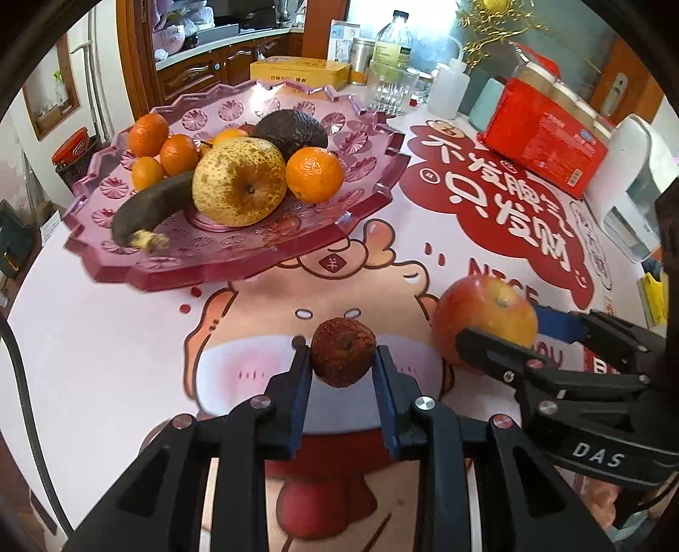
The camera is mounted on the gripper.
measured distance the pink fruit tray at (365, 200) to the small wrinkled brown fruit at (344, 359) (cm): 8.0
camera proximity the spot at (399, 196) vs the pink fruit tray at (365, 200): pink fruit tray at (365, 200)
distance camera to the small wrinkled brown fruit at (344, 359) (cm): 10.6
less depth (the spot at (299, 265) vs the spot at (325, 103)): spot at (299, 265)
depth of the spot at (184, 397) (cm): 13.1
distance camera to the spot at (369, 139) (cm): 19.2
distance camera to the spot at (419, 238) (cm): 21.7
